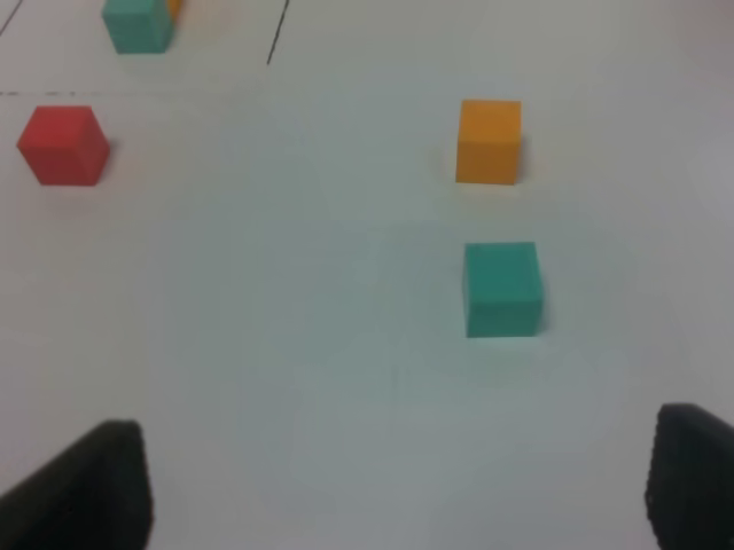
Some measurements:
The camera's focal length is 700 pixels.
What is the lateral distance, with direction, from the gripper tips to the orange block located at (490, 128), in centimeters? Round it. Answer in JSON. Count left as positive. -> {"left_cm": -9}
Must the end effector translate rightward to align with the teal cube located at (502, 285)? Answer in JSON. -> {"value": true}
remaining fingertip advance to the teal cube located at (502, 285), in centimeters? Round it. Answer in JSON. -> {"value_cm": 25}
